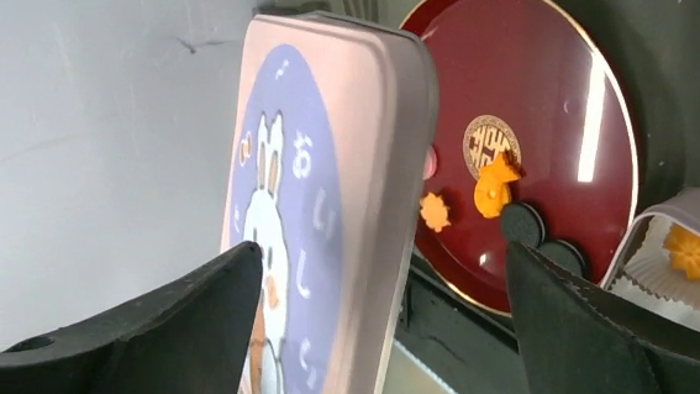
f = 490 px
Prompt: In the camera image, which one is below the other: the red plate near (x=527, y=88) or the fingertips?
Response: the fingertips

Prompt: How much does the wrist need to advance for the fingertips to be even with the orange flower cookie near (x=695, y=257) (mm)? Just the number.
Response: 80

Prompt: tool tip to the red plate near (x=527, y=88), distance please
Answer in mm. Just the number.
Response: 290

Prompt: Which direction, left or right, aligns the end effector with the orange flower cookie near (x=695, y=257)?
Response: right

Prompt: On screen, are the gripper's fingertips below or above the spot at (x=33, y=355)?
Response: above

